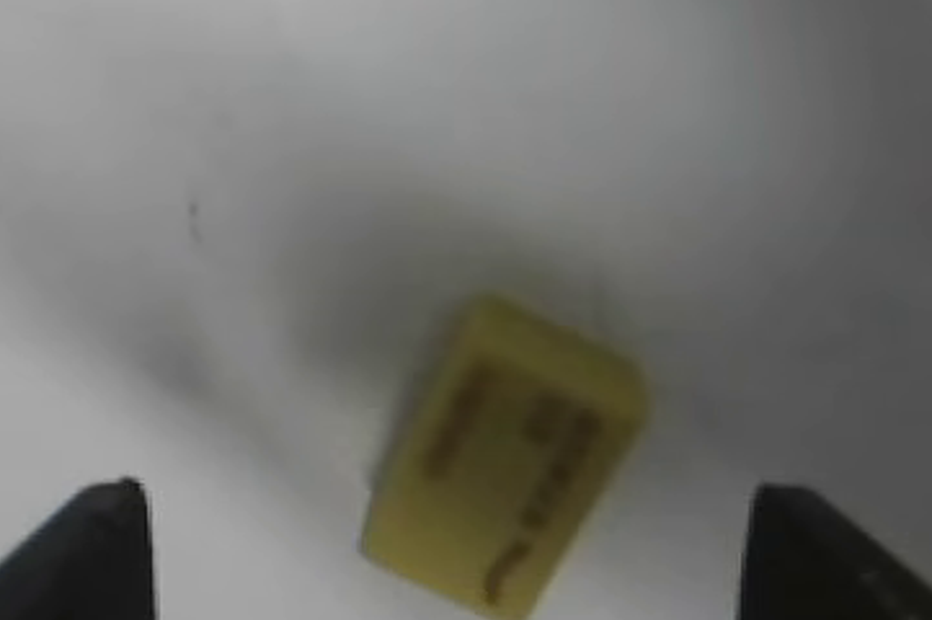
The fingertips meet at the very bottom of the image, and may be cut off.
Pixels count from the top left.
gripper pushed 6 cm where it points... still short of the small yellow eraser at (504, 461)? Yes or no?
No

